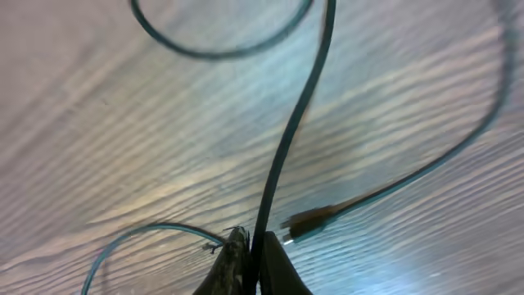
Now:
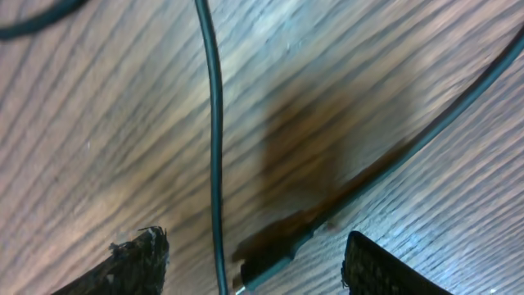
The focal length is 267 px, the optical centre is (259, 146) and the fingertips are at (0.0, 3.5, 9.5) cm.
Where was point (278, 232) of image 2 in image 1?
[315, 213]
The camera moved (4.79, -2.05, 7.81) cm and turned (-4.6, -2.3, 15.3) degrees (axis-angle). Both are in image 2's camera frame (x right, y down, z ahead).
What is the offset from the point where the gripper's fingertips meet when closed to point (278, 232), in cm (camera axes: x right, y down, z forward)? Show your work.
In image 1: (315, 213)
Lens distortion: small
Without the rotation = (315, 213) rotated by (4.6, 2.3, -15.3) degrees = (338, 173)
Parallax in x = 338 - 278 = 60 px
Pixels from centre = 338 - 259 = 79 px
Depth = (focal length * move right - pixels from centre * move ahead) / parallax = (267 * 4.79 - 79 * 7.81) / 60 = (1278.93 - 616.99) / 60 = 661.94 / 60 = 11.0 cm
Right of the camera = (x - centre x) * depth / focal length = (278 - 259) * 11.0 / 267 = 0.8 cm
Down from the camera = (y - centre y) * depth / focal length = (232 - 146) * 11.0 / 267 = 3.5 cm
Offset = (right, down, depth) - fingertips = (0.8, 3.5, 11.0) - (0.0, 3.5, 9.5) = (0.8, 0.0, 1.5) cm
If I closed now, would that point be between the fingertips? maybe
